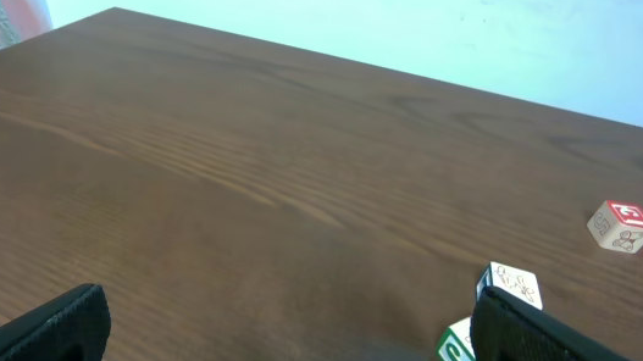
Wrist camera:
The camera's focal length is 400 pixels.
Relative to my gripper, is the cube at [621, 227] on the left or the right? Tell me briefly.
Right for the cube at [621, 227].
The green-sided block - right of the hand or not?
yes
How far from the camera would you say the green-sided block is? Tell me briefly.
Depth: 23.4 cm.
